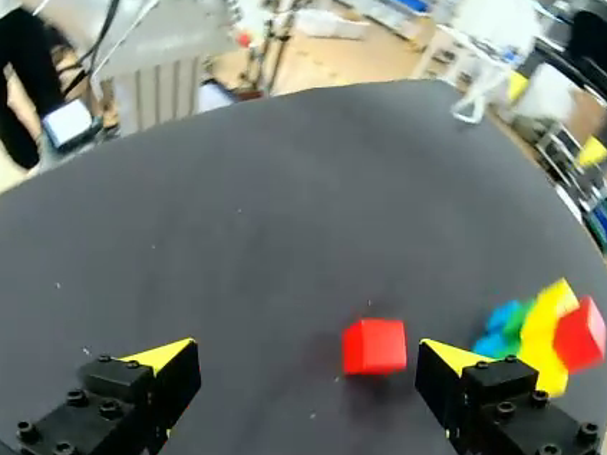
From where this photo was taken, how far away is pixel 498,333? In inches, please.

8.1 inches

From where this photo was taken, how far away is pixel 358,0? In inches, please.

155.3 inches

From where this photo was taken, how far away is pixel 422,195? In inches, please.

11.9 inches

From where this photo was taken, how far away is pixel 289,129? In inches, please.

11.8 inches

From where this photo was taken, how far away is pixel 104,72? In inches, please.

14.3 inches

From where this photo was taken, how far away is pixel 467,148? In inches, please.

16.1 inches

